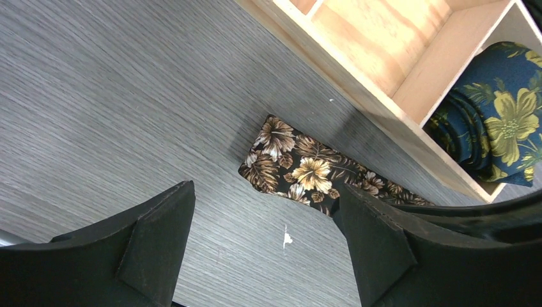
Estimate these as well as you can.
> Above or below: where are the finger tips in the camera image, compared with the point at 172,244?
above
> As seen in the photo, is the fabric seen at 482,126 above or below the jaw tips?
above
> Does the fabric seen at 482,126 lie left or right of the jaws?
right
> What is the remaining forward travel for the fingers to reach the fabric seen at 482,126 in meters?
0.055
